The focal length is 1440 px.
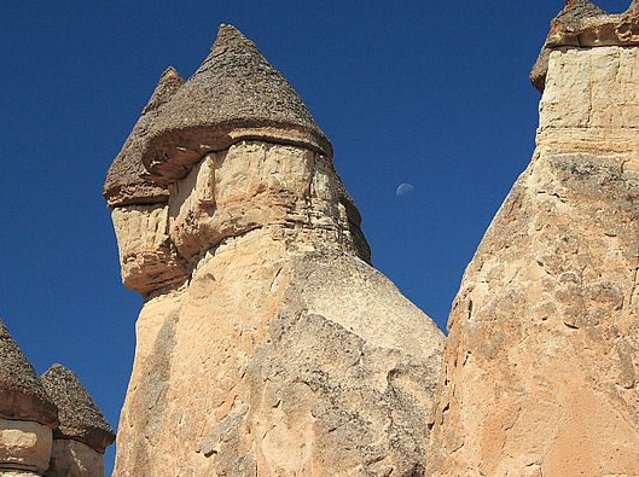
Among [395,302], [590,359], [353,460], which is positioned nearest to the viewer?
[590,359]

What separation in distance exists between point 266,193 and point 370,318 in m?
1.74

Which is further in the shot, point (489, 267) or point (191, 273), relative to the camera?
point (191, 273)

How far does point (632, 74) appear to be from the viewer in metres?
10.2

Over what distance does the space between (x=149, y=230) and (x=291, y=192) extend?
7.83 ft

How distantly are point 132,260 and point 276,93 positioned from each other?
8.98ft

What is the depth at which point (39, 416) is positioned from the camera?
1901 cm

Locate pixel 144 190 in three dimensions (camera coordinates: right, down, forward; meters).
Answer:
(-1.96, -0.54, 16.10)

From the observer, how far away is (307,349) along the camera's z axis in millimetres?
12789

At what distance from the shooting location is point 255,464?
1229cm

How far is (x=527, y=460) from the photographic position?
361 inches

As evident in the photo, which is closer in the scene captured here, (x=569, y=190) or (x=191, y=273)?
(x=569, y=190)

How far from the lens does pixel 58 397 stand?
73.2 ft

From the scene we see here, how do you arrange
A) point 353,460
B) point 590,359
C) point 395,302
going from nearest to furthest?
point 590,359
point 353,460
point 395,302

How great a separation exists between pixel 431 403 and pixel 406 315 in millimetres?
1269

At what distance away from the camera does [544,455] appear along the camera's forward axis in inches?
359

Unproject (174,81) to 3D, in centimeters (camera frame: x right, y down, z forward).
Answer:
(-176, -191, 1748)

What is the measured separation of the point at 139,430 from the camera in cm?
1461

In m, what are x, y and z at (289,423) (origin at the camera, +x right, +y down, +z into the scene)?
(-0.26, 1.57, 12.25)

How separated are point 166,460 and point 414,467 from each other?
10.4 ft

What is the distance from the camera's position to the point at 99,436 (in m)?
22.2

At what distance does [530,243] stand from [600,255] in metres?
0.49

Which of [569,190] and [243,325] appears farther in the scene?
[243,325]
